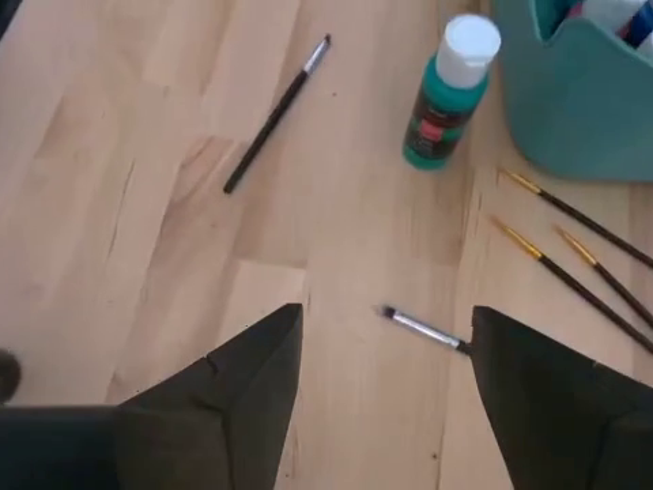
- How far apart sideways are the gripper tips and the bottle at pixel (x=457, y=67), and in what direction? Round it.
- From here, 4 centimeters to the right.
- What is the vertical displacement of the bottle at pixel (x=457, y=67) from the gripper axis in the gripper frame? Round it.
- Go 6 centimeters up.
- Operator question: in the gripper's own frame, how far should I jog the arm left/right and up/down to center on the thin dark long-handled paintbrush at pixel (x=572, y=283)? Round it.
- Move 13 centimeters to the right and 6 centimeters down.
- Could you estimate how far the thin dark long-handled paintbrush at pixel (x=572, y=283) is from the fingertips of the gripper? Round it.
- Around 21 centimeters, I'd say.
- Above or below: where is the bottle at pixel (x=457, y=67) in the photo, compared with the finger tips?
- In the photo, the bottle at pixel (x=457, y=67) is above the finger tips.
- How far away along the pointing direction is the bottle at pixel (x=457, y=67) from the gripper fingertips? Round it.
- 13 centimeters.
